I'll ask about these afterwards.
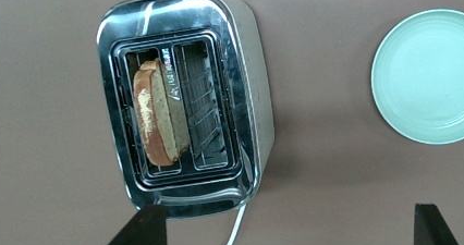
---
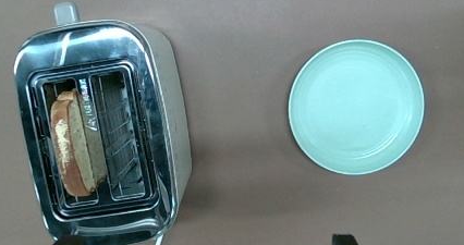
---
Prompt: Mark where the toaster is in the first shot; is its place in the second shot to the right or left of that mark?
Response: left

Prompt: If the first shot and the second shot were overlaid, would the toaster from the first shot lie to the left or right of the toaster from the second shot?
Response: right

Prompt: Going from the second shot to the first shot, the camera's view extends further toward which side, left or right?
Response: left

